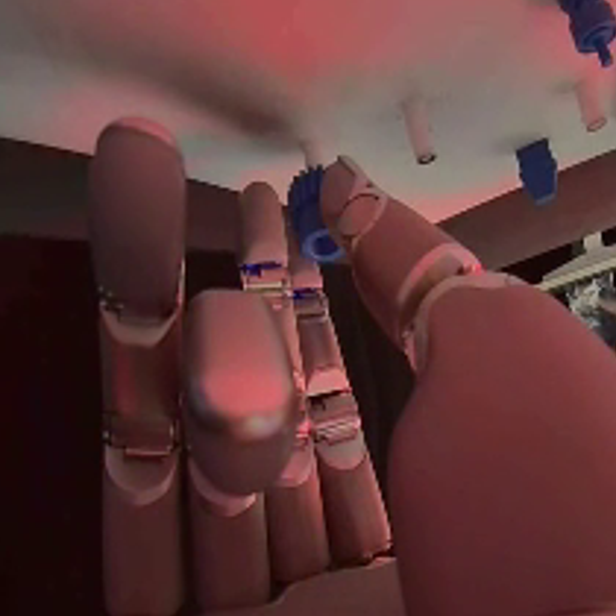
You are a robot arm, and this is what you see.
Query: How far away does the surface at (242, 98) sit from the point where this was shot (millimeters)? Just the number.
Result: 112
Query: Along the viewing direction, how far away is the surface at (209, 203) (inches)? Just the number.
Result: 7.0
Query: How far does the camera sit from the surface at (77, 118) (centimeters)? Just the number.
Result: 9.8
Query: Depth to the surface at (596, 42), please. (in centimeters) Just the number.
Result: 7.9
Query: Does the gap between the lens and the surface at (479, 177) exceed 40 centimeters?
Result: no
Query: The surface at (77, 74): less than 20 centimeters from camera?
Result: yes
